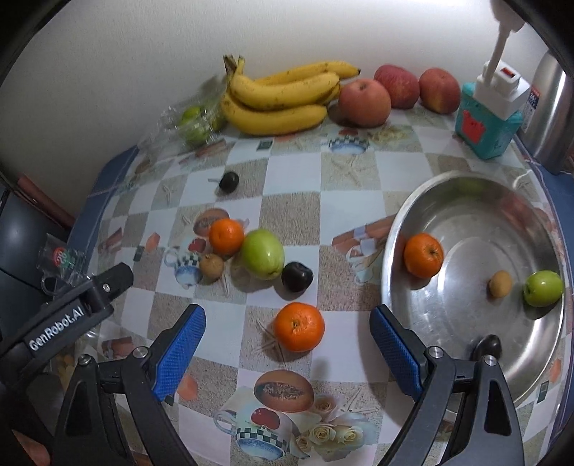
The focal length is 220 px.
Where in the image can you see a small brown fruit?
(499, 284)

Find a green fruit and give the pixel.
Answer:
(542, 289)

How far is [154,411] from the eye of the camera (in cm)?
4.1

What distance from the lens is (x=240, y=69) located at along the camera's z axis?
0.827ft

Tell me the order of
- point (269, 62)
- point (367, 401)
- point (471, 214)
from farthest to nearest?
point (269, 62) > point (471, 214) > point (367, 401)

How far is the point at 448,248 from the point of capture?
165 millimetres

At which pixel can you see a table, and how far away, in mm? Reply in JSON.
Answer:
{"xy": [294, 201], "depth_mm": 228}

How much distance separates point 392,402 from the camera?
0.13 m

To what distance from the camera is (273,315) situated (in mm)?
188

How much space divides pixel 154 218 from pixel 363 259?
0.29m

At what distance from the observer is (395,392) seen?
13.3 cm

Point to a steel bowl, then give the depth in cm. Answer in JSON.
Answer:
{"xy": [466, 201], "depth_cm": 16.6}

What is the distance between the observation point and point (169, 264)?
0.24 meters

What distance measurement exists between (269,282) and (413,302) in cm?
13.1

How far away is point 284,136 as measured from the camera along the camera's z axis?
28.0cm

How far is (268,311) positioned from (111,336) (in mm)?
255

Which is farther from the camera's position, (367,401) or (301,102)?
(301,102)

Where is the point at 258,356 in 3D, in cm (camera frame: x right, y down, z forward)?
(-2.4, 9.7, 17.5)

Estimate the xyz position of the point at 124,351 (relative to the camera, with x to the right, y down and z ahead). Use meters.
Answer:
(-0.218, 0.142, 0.211)

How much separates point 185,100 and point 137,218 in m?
0.27

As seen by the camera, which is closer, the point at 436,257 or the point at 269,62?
the point at 436,257
